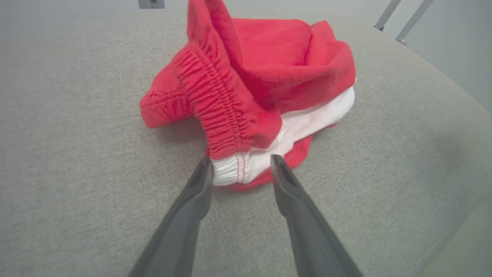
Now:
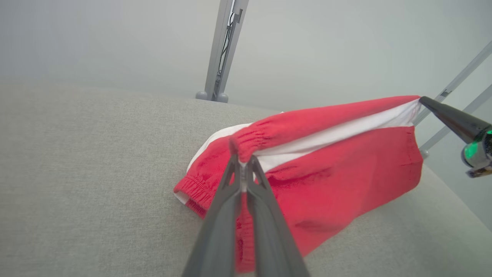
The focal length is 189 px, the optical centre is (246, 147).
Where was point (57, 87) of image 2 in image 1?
out of view
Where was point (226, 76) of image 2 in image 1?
out of view
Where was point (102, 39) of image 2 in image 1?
out of view
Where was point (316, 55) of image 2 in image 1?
out of view
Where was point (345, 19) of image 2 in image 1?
out of view
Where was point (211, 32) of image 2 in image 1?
out of view
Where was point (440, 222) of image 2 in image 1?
[411, 85]
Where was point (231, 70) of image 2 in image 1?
out of view
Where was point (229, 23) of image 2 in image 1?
out of view
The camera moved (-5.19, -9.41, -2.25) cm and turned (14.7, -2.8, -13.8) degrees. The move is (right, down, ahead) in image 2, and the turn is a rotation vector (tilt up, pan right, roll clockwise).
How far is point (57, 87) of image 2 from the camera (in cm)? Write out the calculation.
In image 1: out of view, so can't triangulate
Estimated depth ≈ 27.9 cm
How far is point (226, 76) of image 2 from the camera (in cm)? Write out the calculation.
In image 1: out of view, so can't triangulate
Estimated depth ≈ 64.0 cm
